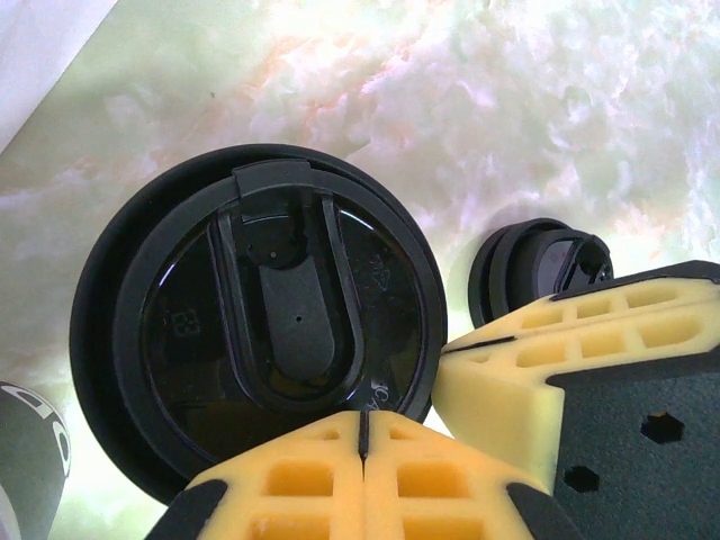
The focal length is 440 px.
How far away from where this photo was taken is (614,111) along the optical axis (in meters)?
0.315

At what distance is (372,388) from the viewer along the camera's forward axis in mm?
100

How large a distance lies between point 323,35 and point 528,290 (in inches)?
6.81

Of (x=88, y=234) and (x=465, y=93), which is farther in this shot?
(x=465, y=93)

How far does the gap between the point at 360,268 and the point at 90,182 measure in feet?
0.488

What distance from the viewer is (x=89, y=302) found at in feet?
0.276

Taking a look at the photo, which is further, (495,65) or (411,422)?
(495,65)

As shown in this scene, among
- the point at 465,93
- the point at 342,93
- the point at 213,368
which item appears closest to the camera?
the point at 213,368

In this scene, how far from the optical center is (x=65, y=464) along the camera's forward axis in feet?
0.508

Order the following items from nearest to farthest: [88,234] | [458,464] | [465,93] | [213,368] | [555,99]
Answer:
1. [458,464]
2. [213,368]
3. [88,234]
4. [465,93]
5. [555,99]

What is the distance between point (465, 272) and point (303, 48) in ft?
0.493

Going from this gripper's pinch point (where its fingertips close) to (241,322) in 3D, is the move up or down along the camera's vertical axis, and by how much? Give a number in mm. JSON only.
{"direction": "up", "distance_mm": 19}

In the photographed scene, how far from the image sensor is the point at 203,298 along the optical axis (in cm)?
8.9

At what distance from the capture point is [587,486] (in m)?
0.079

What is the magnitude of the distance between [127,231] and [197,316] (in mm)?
22

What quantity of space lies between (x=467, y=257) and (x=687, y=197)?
0.696 ft

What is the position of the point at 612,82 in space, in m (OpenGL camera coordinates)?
(0.182, 0.135, -0.316)

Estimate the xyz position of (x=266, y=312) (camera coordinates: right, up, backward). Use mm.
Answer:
(-19, -9, -91)

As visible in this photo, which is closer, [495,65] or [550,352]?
[550,352]

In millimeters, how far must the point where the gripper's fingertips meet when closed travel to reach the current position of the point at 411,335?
21

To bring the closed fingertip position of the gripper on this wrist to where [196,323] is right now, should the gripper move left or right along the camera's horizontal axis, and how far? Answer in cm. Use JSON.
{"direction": "left", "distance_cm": 3.4}

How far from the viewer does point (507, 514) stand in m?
0.056

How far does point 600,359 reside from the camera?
0.082 meters

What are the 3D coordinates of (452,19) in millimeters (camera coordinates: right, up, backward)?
(57, 153, -268)

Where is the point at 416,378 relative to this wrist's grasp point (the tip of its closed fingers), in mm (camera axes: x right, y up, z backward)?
(12, 4, -9)

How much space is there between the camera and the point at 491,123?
272mm

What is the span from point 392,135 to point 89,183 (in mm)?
150
